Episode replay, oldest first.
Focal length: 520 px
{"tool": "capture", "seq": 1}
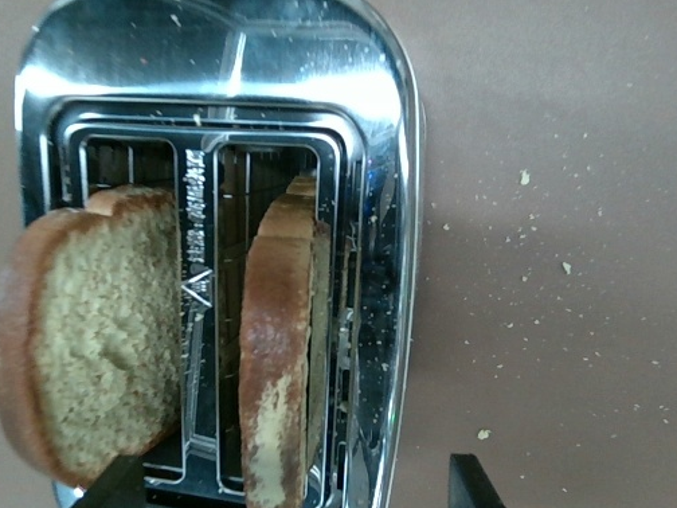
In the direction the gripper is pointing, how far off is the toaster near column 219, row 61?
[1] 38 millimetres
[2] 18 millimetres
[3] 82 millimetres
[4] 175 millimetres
[2]
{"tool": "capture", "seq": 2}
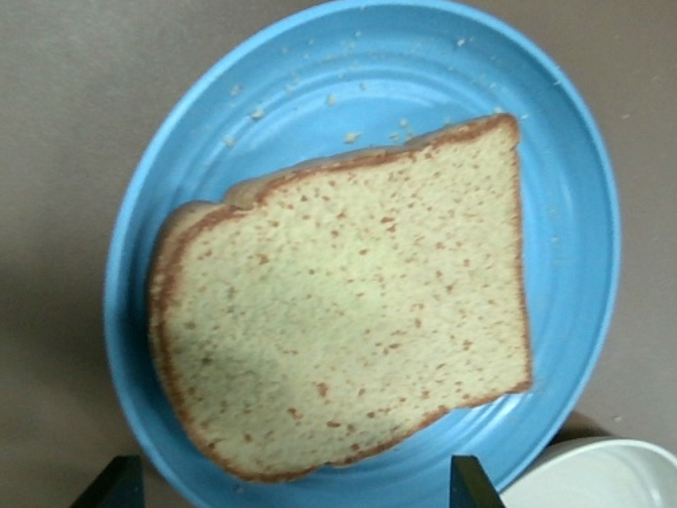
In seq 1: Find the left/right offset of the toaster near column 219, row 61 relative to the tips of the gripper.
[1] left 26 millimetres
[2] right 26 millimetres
[1]
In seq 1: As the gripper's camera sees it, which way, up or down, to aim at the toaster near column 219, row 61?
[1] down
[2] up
[2]
